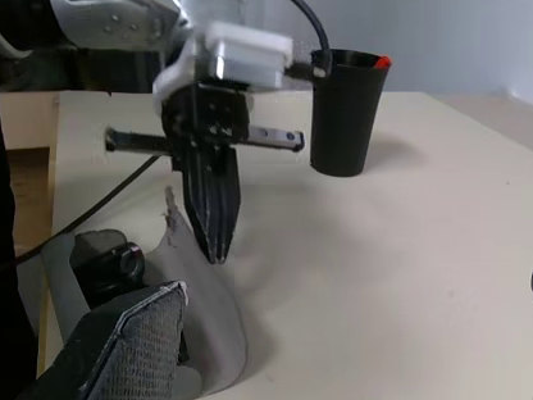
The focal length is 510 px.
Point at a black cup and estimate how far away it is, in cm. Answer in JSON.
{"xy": [346, 96], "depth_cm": 47.9}
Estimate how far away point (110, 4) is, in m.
0.30
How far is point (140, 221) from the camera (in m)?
0.41
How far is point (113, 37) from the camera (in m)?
0.32
